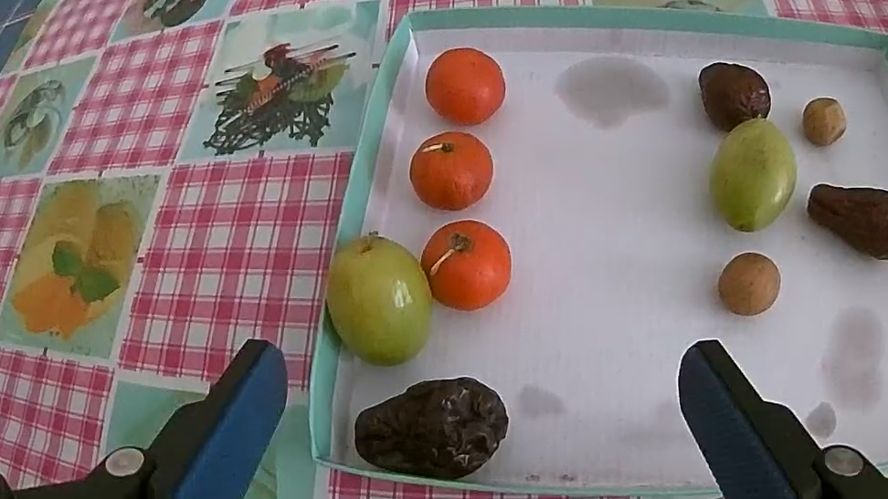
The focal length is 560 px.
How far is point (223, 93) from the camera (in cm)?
32.1
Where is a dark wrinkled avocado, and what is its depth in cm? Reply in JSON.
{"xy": [874, 222], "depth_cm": 19.9}
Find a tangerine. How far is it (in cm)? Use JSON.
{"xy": [463, 259], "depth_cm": 20.9}
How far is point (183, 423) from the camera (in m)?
0.08
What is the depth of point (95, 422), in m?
0.21
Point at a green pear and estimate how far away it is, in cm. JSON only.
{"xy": [377, 296], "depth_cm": 19.2}
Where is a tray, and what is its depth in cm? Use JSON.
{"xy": [610, 225], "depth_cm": 24.3}
